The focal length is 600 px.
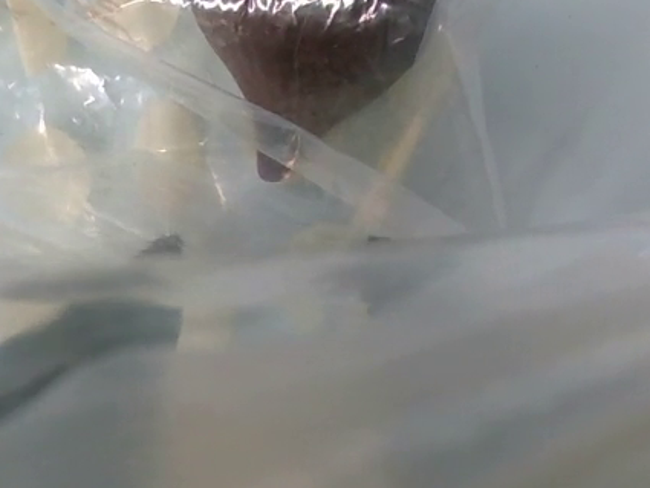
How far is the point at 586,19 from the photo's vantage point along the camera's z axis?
0.552 ft

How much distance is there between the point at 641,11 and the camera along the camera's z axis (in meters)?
0.166

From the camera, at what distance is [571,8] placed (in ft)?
0.554

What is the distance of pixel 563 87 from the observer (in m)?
0.170

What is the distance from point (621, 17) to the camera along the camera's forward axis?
0.548 feet

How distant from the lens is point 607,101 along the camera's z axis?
0.168 metres

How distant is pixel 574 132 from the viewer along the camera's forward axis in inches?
6.69

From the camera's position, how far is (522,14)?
0.171m
